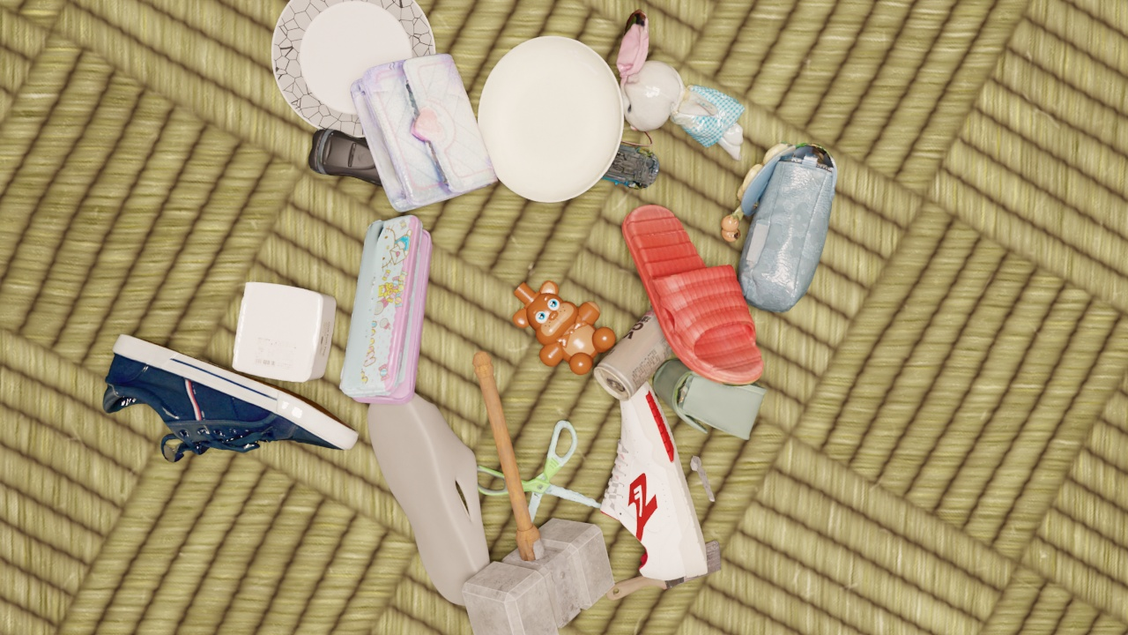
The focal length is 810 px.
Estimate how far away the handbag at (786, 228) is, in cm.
92.7
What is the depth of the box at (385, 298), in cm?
90.7
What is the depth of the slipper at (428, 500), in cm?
94.8
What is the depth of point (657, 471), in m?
0.909
